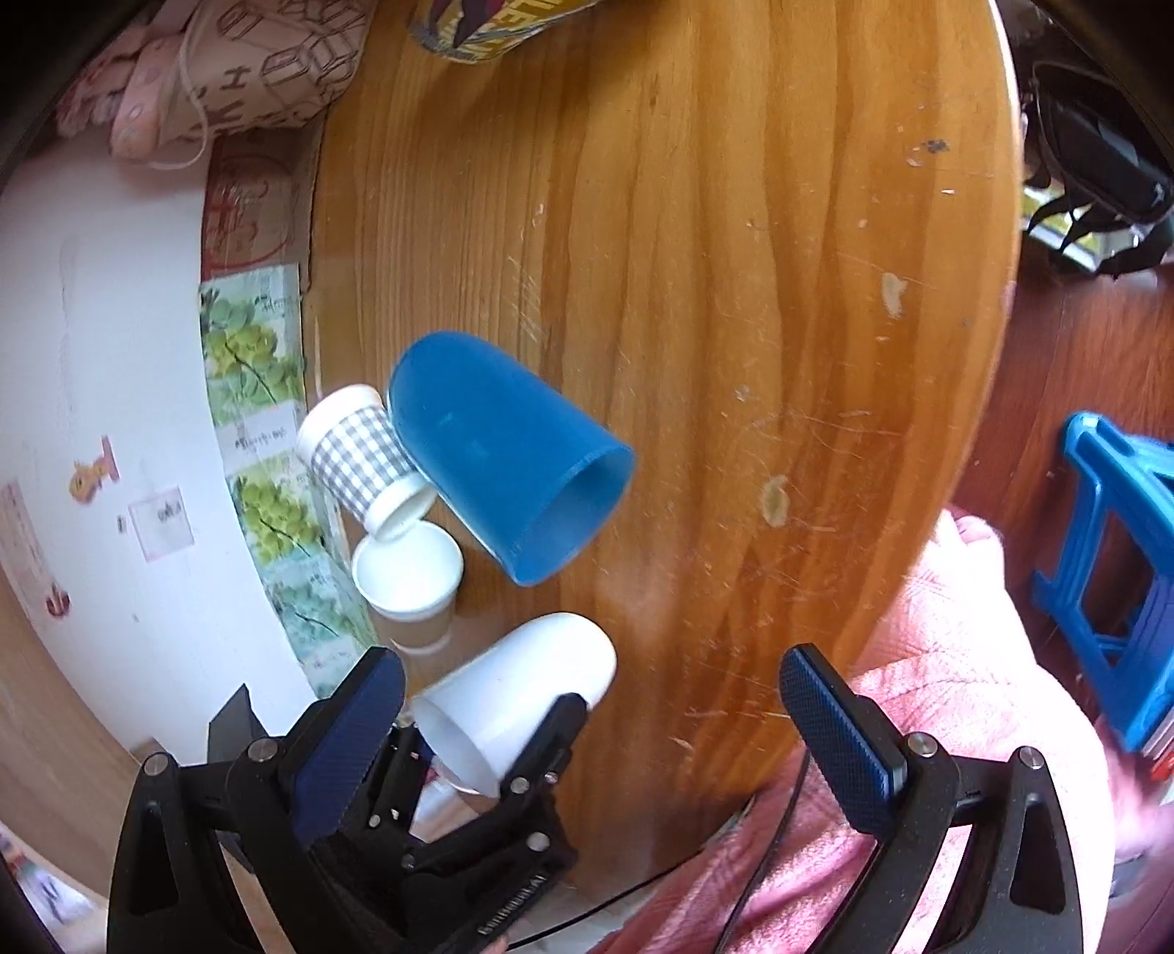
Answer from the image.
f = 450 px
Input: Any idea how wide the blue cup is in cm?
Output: ~5.7 cm.
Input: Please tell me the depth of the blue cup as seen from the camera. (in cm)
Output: ~14.0 cm.
